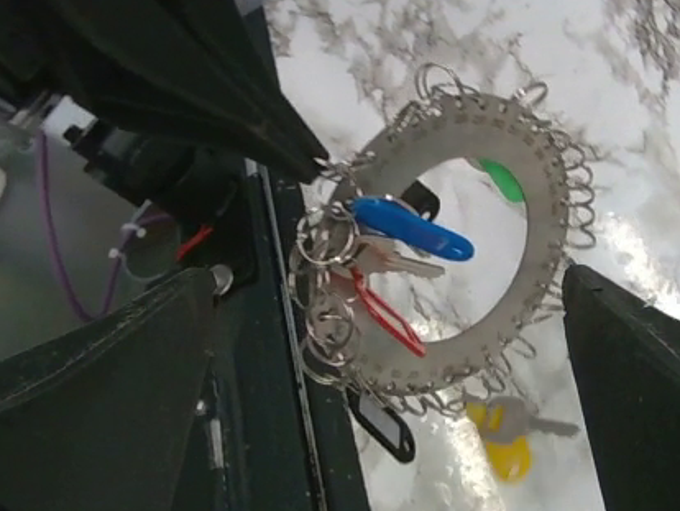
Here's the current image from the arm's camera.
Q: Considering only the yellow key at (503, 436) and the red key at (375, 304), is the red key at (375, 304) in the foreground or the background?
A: The foreground.
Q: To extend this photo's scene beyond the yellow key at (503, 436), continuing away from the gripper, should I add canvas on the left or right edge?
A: Right.
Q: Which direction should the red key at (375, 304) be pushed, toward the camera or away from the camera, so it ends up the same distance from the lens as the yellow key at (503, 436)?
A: Away from the camera.
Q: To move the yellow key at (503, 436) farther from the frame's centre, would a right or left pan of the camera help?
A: Left.
